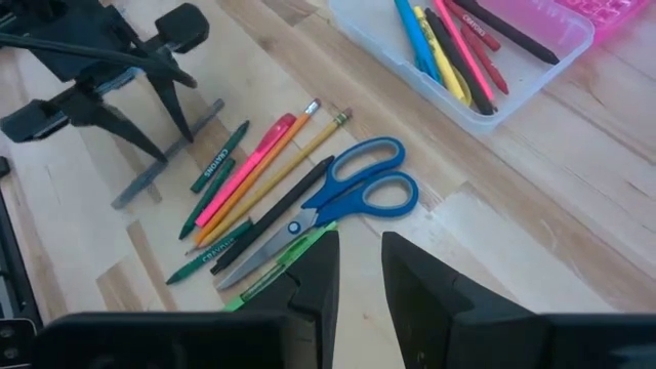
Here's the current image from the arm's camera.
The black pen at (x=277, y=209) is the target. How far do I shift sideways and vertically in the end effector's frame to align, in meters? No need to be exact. left by 0.06 meters; down by 0.06 meters
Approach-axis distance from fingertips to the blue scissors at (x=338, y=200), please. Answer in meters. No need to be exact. approx. 0.16 meters
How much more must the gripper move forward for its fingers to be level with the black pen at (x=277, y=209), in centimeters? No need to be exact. approx. 17 centimeters
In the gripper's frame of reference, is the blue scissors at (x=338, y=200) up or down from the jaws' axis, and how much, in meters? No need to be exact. down by 0.05 meters
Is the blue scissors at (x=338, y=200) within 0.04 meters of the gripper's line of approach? no
